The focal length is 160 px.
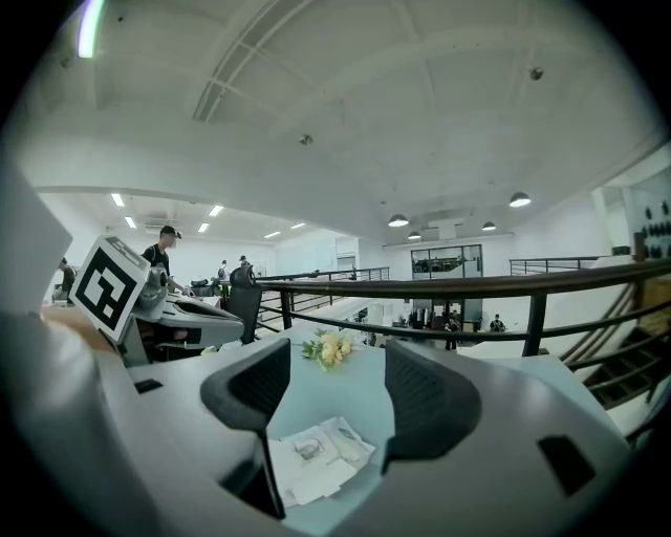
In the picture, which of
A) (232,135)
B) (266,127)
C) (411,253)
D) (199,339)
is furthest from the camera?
(411,253)

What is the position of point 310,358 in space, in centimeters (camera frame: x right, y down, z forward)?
(-9.7, 34.4, 53.7)

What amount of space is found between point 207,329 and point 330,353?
42.9cm

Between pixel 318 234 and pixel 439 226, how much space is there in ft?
14.856

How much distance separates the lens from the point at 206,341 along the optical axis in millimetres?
130

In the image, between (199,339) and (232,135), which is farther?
(232,135)

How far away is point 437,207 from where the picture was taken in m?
4.642

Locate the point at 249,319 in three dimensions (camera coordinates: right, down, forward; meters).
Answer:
(-0.629, 0.385, 1.020)

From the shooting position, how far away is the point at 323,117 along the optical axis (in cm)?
202.5

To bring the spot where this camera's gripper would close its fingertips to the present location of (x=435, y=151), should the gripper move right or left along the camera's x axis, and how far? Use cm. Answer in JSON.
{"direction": "right", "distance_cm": 208.9}

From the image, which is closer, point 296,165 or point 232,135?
point 232,135

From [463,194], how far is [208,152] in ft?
20.293

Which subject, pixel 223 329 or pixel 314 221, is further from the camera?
pixel 314 221

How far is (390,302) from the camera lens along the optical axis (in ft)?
22.343

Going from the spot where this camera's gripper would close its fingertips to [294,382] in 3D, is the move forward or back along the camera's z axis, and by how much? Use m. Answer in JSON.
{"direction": "forward", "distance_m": 0.292}

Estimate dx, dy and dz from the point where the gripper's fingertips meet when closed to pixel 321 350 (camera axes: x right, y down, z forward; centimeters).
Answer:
(-4.8, 24.6, 41.0)

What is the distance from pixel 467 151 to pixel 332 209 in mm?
3394

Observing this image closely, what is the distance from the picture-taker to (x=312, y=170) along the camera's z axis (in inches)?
124.05

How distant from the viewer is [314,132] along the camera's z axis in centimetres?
231.0

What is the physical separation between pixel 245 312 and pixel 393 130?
3.473 meters

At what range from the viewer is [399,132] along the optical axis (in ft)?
7.496

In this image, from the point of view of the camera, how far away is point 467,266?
4.929 meters

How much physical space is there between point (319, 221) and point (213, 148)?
8.140 ft

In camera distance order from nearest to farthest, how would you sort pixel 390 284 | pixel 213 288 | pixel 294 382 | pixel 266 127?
pixel 294 382, pixel 390 284, pixel 266 127, pixel 213 288

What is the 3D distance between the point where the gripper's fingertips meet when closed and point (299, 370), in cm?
47.1

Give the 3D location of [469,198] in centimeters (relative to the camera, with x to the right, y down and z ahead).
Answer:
(420.8, -213.2, 395.9)

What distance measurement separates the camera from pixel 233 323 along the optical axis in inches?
6.50
